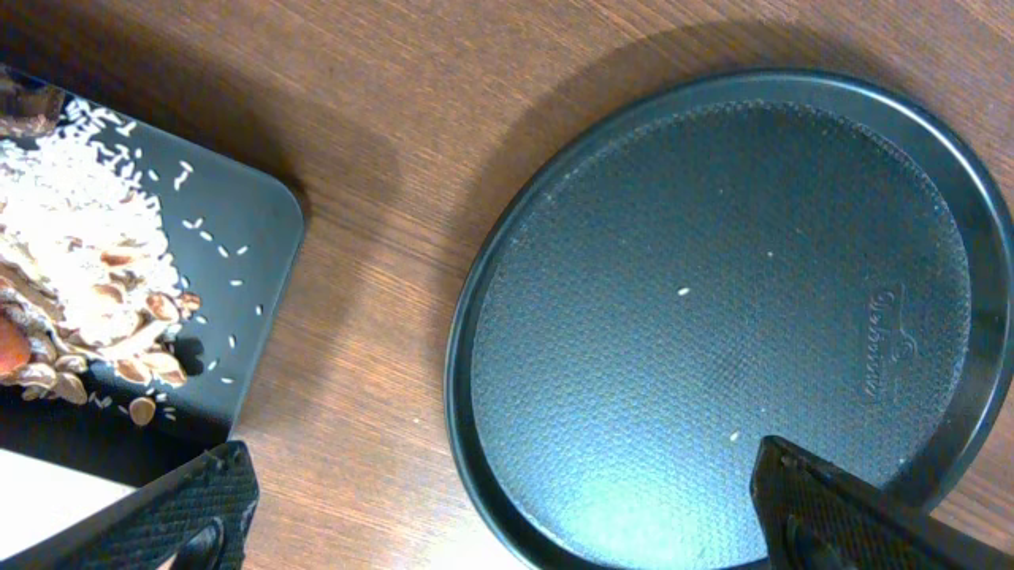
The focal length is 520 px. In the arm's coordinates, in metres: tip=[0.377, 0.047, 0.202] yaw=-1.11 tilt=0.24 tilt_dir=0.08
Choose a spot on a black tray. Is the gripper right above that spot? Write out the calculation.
Black tray: at (737, 285)
Spot straight below the gripper: (475, 263)
Offset right in the image: about 0.163 m
Offset up in the image: about -0.017 m
Image right, in the arm's axes = (cos(yaw), sin(yaw)) = (cos(-1.11), sin(-1.11)) = (0.445, -0.896)
Image up, in the arm's axes = (-sin(yaw), cos(yaw)) = (0.896, 0.445)
Move = offset right * image right + offset up * image up = 0.163 * (0.445, -0.896) + (-0.017) * (0.896, 0.445) = (0.057, -0.154) m
Goal = tip + move = (0.377, 0.047) + (0.057, -0.154) = (0.434, -0.107) m
Distance to move = sqrt(0.057^2 + (-0.154)^2) = 0.164 m
Lined up (within 0.02 m)? 0.164 >= 0.02, so no
